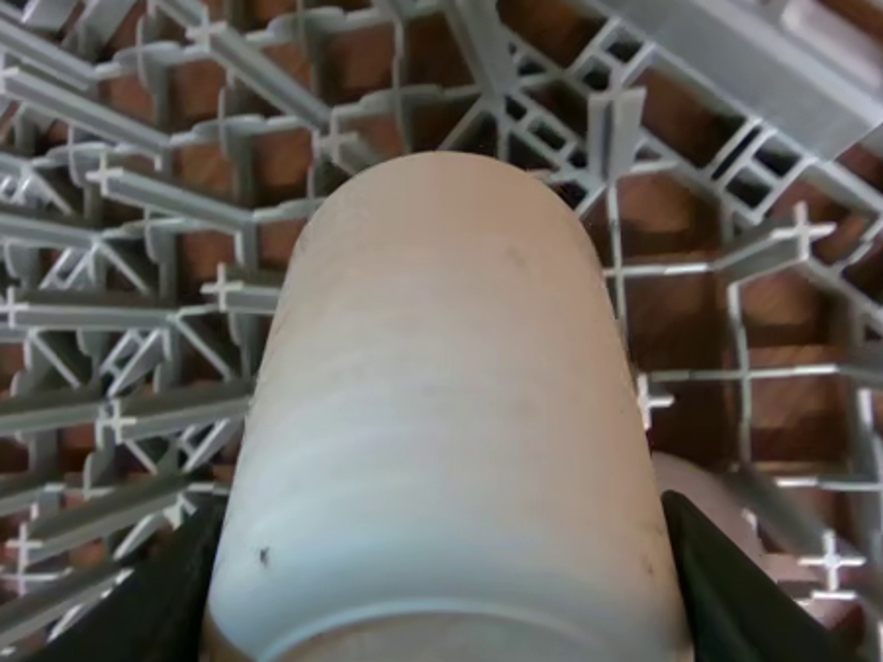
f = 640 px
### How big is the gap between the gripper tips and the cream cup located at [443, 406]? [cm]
approx 3.0 cm

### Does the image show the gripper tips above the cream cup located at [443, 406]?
no

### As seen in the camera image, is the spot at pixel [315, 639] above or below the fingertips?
below

